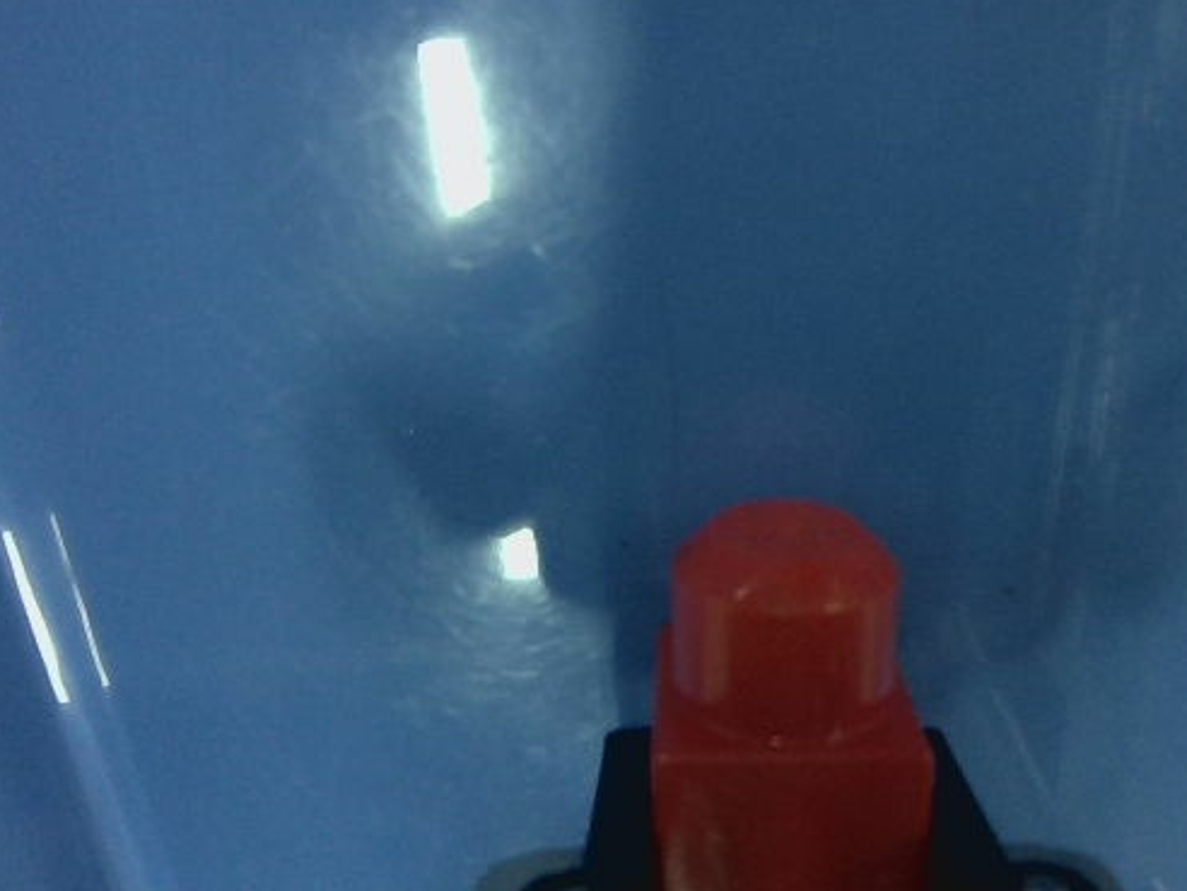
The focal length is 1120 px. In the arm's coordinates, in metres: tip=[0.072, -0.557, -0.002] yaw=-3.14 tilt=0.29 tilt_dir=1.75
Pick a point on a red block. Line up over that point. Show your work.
Red block: at (780, 711)
Going straight down, the gripper lands at: (770, 776)
Error right in the picture: about -0.003 m
Error up in the picture: about 0.036 m
Picture right, in the arm's axes = (cos(yaw), sin(yaw)) = (cos(-3.14), sin(-3.14)) = (-1.000, -0.002)
Picture up, in the arm's axes = (-sin(yaw), cos(yaw)) = (0.002, -1.000)
Move = error right * picture right + error up * picture up = -0.003 * (-1.000, -0.002) + 0.036 * (0.002, -1.000) = (0.003, -0.036) m
Target = tip + move = (0.072, -0.557) + (0.003, -0.036) = (0.075, -0.593) m
Length of the move = sqrt(0.003^2 + (-0.036)^2) = 0.036 m
Lined up before the move (within 0.02 m)? 0.036 >= 0.02, so no
